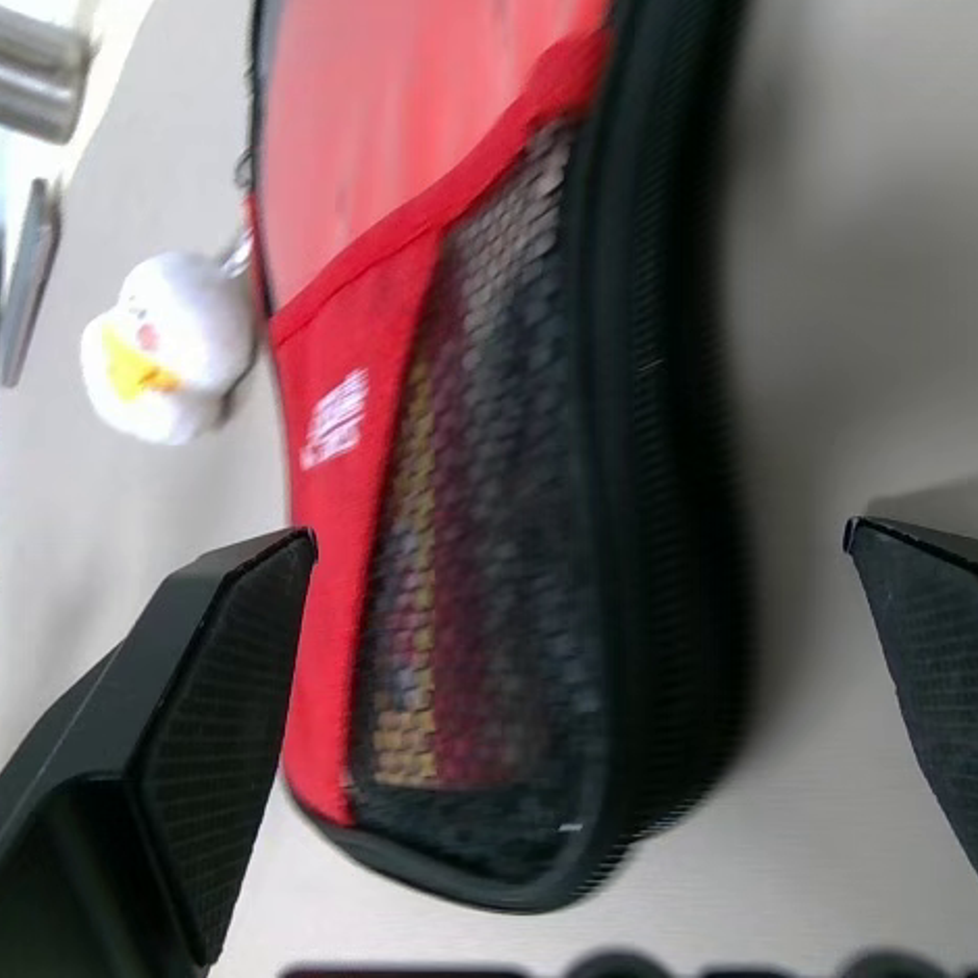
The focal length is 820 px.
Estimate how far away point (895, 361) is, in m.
0.097
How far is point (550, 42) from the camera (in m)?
0.131
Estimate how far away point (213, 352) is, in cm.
25.9
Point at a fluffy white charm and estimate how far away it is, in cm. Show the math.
Pixel: (171, 348)
Edges: (109, 312), (234, 382)
Apparent size = √((234 - 109)² + (382 - 312)²) = 143 px
Real size ≈ 4.5 cm
Distance from the camera = focal length · real size / apparent size = 820 · 4.5 / 143 = 25.8 cm
